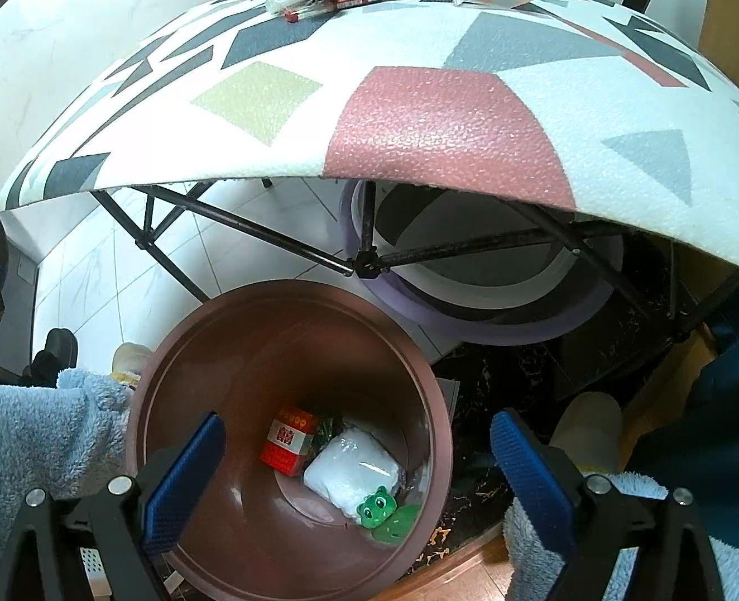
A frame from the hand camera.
Query: Which sits in front relative to the camera, the round purple-rimmed basin at [488, 325] or the green toy at [375, 508]?
Result: The green toy, I think.
Query: How far off is the white bag at [350, 473] from whoever took this picture in millimetres?
Result: Estimated at 377 mm.
Query: Which is at a greater distance from the camera, the spot at [104, 110] or the red cigarette pack at [288, 446]?
Result: The red cigarette pack at [288, 446] is more distant.
Query: Of the two, the spot at [249, 268] and the spot at [305, 42], which is closest to the camera?
Result: The closer one is the spot at [305, 42].
Query: I'd like the distance from the camera to the spot at [501, 272]. In millimetres, please.
Result: 401 mm from the camera.
